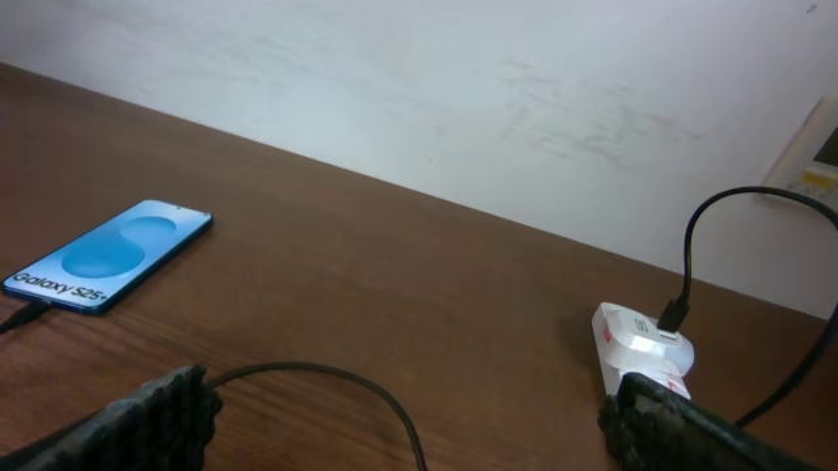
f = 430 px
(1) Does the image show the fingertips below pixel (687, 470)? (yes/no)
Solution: No
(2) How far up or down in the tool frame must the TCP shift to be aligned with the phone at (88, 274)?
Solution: Down 0.091 meters
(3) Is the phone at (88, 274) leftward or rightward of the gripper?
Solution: Left
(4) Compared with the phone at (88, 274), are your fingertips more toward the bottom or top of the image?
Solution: Bottom
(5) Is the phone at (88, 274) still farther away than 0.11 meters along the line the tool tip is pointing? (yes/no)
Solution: Yes
